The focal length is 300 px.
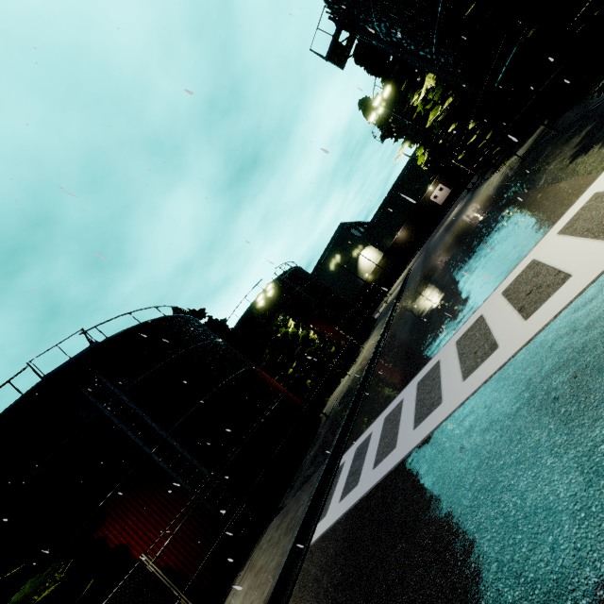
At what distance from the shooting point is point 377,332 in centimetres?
2661

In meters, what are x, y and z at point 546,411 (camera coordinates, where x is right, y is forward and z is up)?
(2.50, 3.08, -1.12)

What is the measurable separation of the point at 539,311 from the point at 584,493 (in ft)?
9.58

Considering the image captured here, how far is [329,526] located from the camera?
6.56 meters

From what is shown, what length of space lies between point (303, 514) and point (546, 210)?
960 cm

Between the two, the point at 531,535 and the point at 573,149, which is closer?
the point at 531,535

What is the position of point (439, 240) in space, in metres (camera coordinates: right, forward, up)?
(14.12, 31.05, 6.35)

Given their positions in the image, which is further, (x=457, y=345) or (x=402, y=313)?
(x=402, y=313)

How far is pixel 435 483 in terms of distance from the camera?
403 cm

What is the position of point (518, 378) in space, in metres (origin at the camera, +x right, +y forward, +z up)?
(2.77, 3.87, -0.98)

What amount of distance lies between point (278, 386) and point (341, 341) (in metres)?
9.68

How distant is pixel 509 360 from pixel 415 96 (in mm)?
24988

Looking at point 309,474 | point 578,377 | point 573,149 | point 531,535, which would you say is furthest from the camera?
point 309,474

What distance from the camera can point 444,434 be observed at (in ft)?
15.2

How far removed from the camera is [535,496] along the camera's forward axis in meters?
2.58

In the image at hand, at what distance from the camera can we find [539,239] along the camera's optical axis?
6316 millimetres

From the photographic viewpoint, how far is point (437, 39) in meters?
12.6

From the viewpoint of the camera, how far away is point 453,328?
25.1ft

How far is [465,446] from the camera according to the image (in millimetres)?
3951

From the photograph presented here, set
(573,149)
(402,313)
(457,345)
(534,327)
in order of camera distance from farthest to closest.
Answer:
1. (402,313)
2. (573,149)
3. (457,345)
4. (534,327)

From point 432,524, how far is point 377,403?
6.43 meters

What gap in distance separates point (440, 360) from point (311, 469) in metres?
8.15
